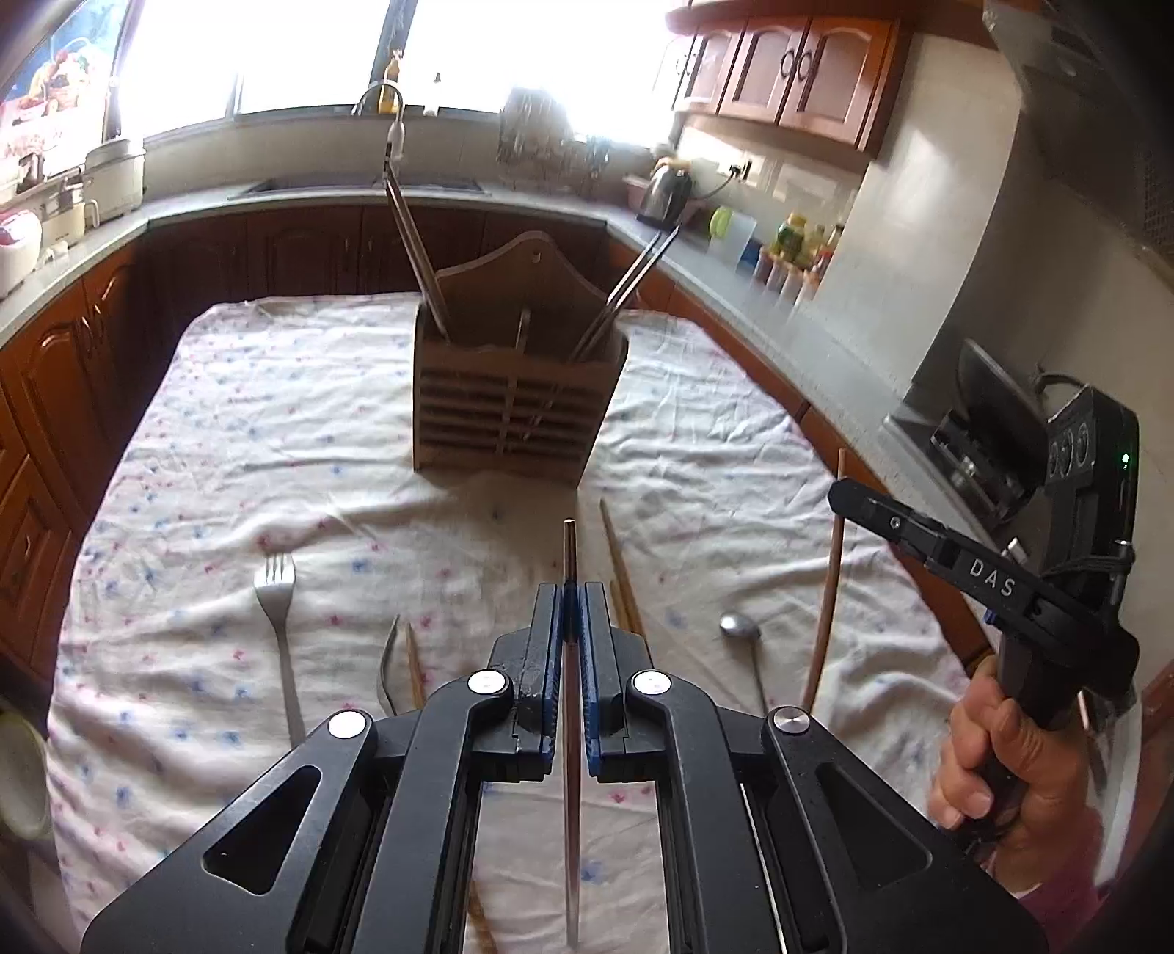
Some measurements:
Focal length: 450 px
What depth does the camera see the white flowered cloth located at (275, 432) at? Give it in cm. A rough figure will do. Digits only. 34
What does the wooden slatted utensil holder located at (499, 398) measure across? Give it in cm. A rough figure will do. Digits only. 14
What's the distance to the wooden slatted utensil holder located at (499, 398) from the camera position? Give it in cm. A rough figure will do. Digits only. 32
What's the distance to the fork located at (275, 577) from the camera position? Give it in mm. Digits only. 243
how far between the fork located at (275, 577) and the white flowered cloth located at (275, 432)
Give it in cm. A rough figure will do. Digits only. 16
